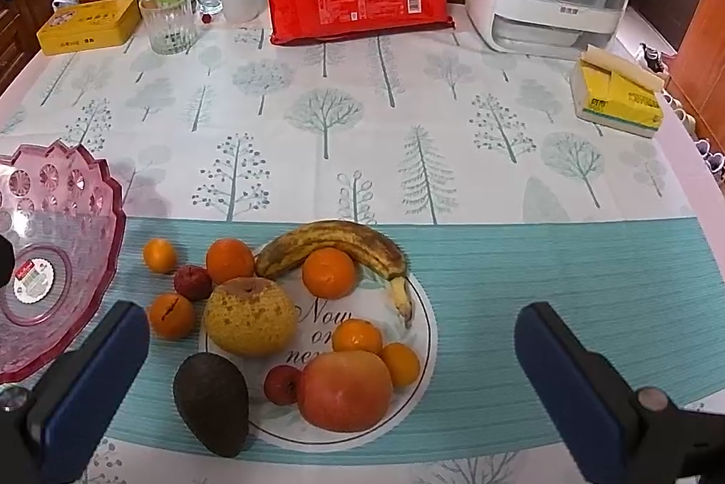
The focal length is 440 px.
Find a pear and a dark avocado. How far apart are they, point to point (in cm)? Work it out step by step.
Pear: at (249, 318), depth ≈ 30.8 cm
Dark avocado: at (212, 404), depth ≈ 27.2 cm
Gap in the image plane ≈ 6.2 cm
Depth gap = 30.8 - 27.2 = 3.6 cm
Distance = √(gap in the image plane² + depth gap²) = √(6.2² + 3.6²) = 7.2 cm
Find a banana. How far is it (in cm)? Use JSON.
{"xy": [338, 243], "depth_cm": 38.9}
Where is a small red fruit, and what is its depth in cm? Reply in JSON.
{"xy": [283, 384], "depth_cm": 30.2}
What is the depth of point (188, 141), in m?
0.511
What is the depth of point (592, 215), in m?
0.439
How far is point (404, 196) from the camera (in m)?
0.458
